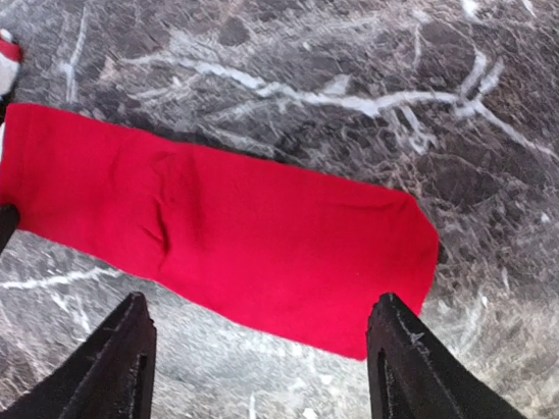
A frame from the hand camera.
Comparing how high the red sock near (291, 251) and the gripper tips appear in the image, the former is higher.
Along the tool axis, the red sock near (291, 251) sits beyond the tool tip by 59 millimetres.
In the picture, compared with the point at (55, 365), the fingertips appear higher.
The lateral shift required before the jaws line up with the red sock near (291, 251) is 12 millimetres to the right.
